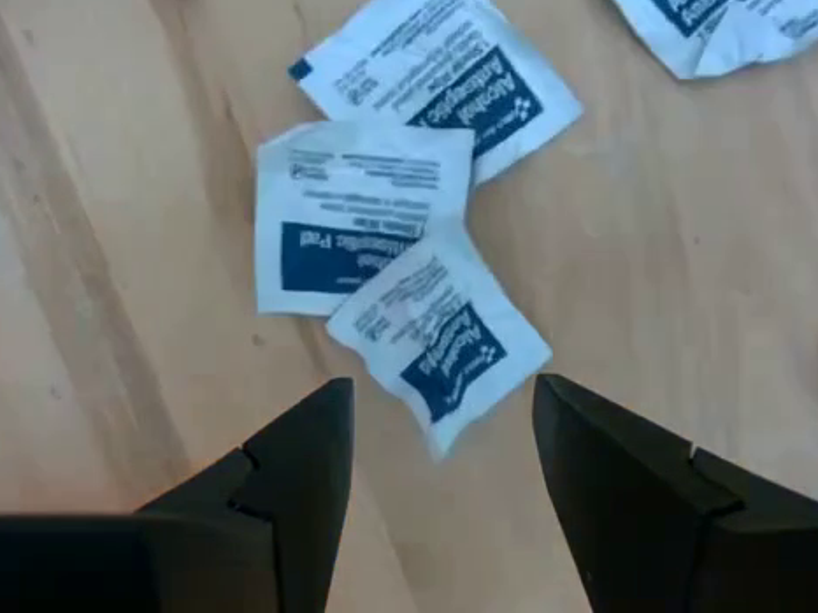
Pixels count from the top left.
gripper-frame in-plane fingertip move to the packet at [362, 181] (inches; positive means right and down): -0.6, -1.3
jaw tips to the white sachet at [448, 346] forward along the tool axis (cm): 3.4
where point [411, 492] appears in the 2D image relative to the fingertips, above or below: below
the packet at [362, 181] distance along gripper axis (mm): 41
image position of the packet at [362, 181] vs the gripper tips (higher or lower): higher
